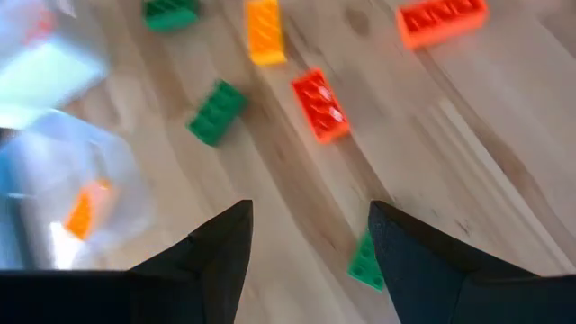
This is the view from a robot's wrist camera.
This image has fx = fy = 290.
- Which direction, as seen by the camera, would carry the green block at [225, 103] away from the red-orange block at [319, 103] rather than toward it: left or right?
- left
- If this photo were mirrored horizontally, which would appear on the right, the green brick at [166, 17] or the red-orange block at [319, 103]?
- the green brick
- A list of the two items meant to run from right to left was accidentally written left to right. Which item heads that mistaken list, the green brick at [166, 17] or the orange block at [261, 52]?
- the green brick
